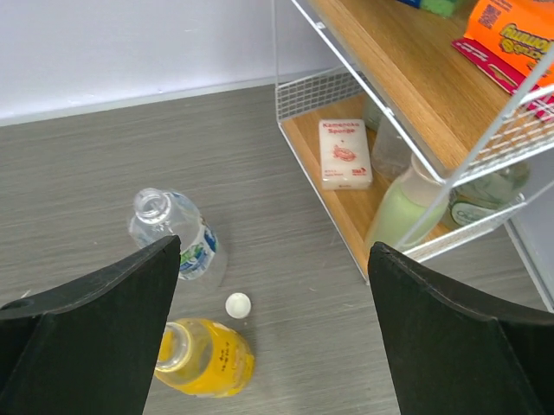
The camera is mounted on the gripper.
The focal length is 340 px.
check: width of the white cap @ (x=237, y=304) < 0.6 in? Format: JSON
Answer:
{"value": false}
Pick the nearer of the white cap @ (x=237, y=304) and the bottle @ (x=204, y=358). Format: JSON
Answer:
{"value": "bottle"}
